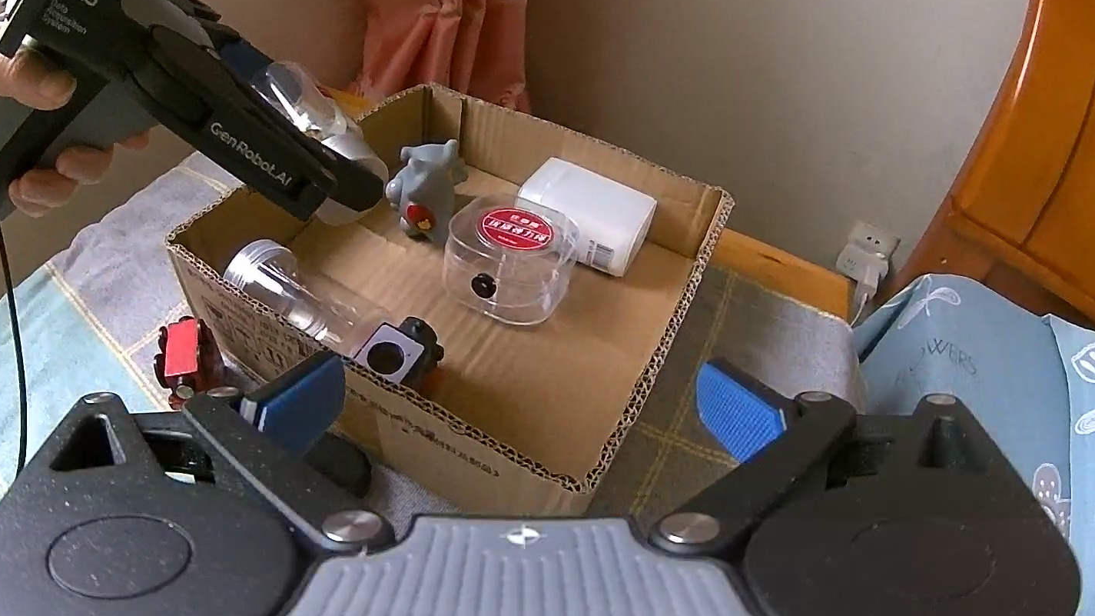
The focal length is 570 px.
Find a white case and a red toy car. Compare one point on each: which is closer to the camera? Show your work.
White case: pixel (589, 216), depth: about 37.3 cm
Red toy car: pixel (186, 362), depth: about 25.0 cm
Depths: 25.0 < 37.3
Closer to the camera: red toy car
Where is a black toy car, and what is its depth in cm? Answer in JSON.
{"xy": [405, 354], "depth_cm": 25.7}
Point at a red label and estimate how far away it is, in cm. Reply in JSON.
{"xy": [515, 228], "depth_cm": 34.3}
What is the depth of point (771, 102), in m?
0.86
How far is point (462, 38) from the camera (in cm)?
76.6
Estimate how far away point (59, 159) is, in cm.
16.5
